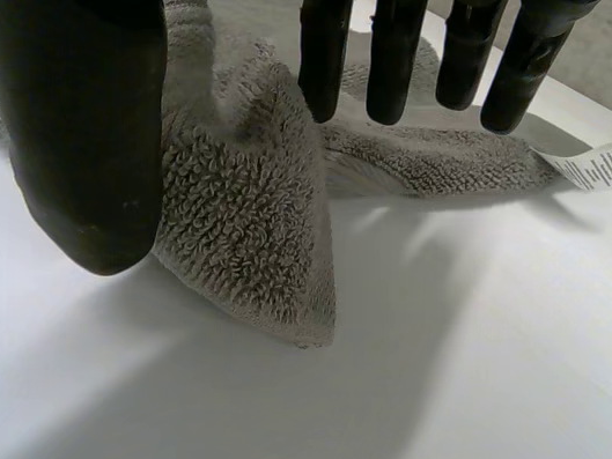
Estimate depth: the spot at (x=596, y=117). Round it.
Roughly 0.54 m.
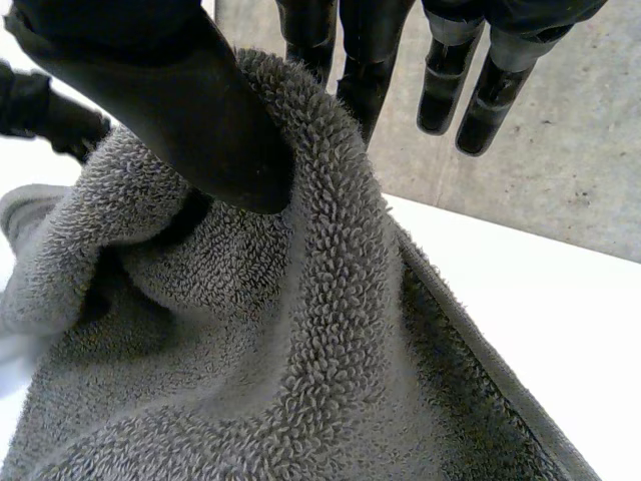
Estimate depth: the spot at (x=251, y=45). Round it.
Roughly 0.85 m.
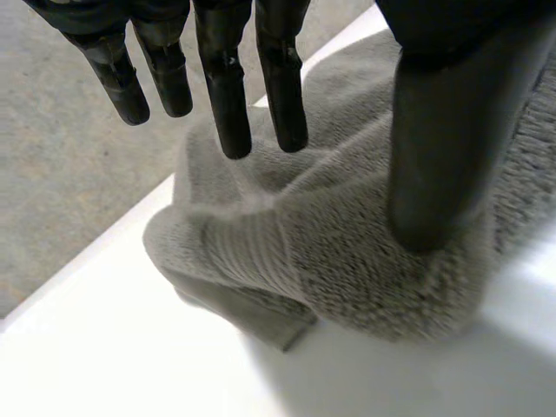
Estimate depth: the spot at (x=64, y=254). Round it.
Roughly 0.59 m.
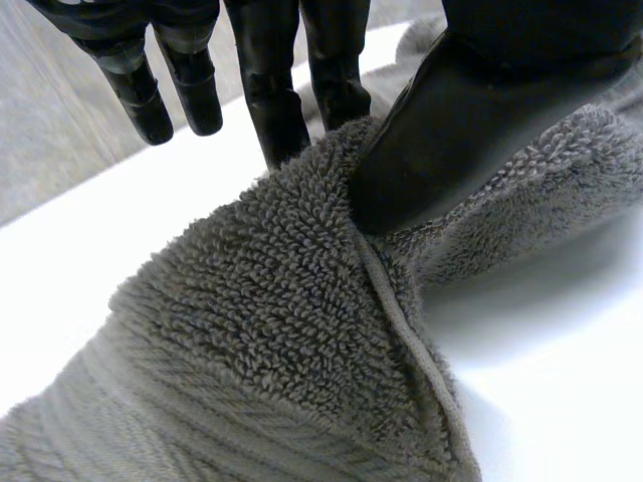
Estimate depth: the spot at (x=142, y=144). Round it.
Roughly 0.67 m.
